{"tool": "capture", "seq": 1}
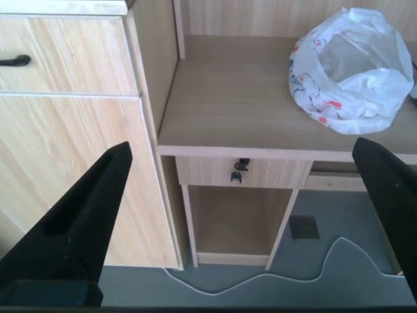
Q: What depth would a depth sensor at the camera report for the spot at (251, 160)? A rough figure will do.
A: approximately 21 inches
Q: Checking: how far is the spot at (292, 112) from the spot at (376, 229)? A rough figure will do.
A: approximately 31 inches
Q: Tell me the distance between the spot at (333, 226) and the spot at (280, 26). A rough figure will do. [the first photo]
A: approximately 29 inches
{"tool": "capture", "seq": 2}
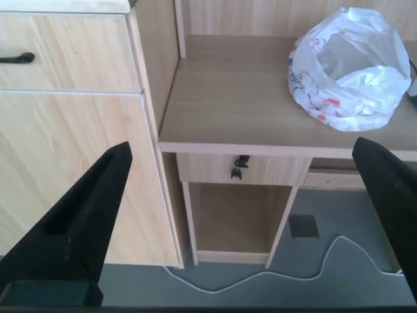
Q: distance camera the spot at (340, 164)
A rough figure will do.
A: approximately 23 inches
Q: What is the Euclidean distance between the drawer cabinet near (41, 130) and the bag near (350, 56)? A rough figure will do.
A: approximately 26 inches
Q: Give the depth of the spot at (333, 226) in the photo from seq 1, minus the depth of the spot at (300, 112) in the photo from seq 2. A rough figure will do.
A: 20 inches
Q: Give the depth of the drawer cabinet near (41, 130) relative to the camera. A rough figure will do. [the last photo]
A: approximately 20 inches
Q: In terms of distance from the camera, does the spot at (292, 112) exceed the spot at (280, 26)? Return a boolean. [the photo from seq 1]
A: false
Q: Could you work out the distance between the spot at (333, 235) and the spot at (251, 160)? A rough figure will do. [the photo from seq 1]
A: approximately 27 inches
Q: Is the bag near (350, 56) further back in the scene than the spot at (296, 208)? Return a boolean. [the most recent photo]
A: false
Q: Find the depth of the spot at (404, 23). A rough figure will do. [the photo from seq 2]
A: approximately 28 inches
